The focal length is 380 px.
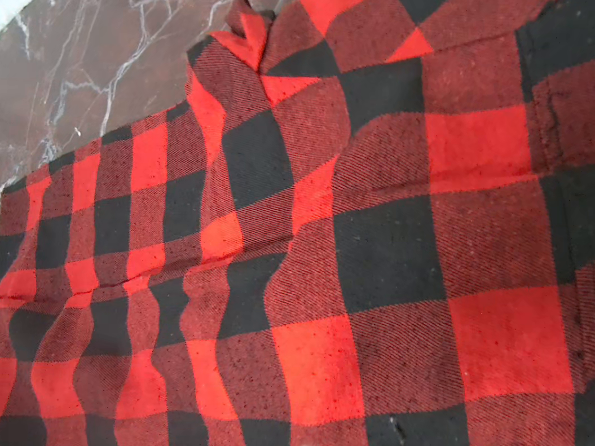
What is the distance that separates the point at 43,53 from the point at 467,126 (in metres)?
0.42

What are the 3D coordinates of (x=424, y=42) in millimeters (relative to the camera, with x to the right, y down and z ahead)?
(55, -72, 162)

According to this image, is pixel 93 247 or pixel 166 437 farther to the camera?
pixel 93 247

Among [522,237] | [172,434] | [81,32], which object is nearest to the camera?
[522,237]

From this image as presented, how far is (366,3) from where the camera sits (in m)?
0.18

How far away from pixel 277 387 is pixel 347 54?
0.484 feet

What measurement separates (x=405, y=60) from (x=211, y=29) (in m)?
0.16

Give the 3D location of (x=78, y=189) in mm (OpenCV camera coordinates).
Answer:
(-168, -22, 349)

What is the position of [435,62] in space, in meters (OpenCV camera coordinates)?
(0.059, -0.063, 0.158)

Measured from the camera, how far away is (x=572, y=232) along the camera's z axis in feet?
0.36

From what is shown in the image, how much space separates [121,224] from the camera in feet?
1.01

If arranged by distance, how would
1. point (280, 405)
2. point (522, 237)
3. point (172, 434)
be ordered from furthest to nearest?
point (172, 434)
point (280, 405)
point (522, 237)

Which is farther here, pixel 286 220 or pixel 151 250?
pixel 151 250

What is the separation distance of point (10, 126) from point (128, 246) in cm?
25.0

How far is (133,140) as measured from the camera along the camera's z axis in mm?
312

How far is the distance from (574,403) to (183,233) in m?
0.23

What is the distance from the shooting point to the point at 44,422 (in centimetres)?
31.1

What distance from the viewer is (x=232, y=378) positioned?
0.622ft

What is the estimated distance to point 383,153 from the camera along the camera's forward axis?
0.509 ft

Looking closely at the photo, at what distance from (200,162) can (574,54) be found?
21.1cm

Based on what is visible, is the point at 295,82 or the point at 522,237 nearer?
the point at 522,237

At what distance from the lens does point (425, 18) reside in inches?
6.37

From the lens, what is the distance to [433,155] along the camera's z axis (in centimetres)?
14.8
